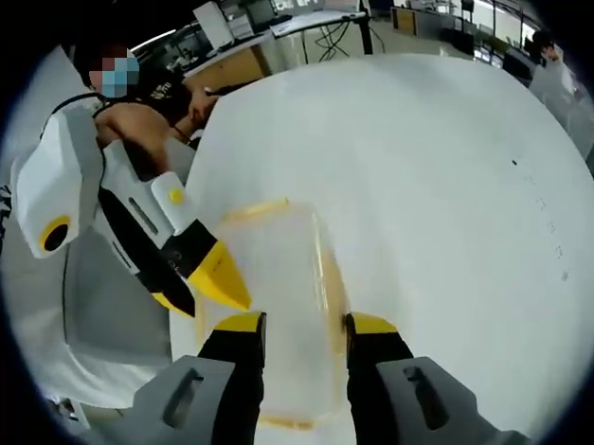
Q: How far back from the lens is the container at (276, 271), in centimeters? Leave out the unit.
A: 21.6
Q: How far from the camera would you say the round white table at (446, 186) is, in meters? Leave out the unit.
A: 0.197
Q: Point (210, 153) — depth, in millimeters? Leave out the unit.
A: 365
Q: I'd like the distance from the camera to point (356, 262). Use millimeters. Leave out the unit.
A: 195
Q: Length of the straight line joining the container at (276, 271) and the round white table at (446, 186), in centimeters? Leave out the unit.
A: 23.3
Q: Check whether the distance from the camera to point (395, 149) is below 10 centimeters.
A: no
